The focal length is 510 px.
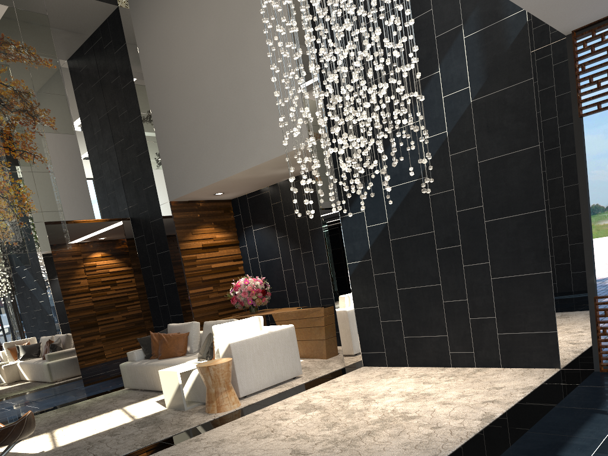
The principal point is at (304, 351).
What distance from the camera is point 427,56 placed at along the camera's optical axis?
4994 mm

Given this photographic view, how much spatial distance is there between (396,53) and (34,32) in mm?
6257

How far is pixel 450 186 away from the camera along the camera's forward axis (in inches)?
202

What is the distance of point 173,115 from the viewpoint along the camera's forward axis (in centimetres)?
789

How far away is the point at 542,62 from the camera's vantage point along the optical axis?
4333 mm

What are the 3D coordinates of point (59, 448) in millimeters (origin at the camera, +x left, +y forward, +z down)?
(2408, 5045, 962)

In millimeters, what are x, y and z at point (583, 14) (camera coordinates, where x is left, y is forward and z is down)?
(-2064, 3774, -2480)

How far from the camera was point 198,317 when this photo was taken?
8.84m

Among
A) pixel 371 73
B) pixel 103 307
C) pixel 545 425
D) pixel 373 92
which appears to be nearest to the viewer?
pixel 545 425

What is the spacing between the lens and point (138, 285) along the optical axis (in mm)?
9789

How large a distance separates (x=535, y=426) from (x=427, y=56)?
372cm

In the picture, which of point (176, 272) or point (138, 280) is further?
point (138, 280)

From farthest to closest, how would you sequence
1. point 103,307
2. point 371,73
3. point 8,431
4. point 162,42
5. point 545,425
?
point 103,307 → point 162,42 → point 8,431 → point 371,73 → point 545,425

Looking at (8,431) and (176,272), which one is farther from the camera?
(176,272)

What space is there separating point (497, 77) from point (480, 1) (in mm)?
675

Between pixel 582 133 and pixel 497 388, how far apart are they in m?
2.22

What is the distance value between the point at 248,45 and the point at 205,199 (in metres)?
2.83

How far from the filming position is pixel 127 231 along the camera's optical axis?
961cm

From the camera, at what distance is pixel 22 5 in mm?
7742

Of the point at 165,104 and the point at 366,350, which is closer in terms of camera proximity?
the point at 366,350

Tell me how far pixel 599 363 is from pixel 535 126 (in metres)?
2.15

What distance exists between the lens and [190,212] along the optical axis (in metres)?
8.75

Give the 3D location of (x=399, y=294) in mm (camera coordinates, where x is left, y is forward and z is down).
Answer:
(-1092, 5829, -640)
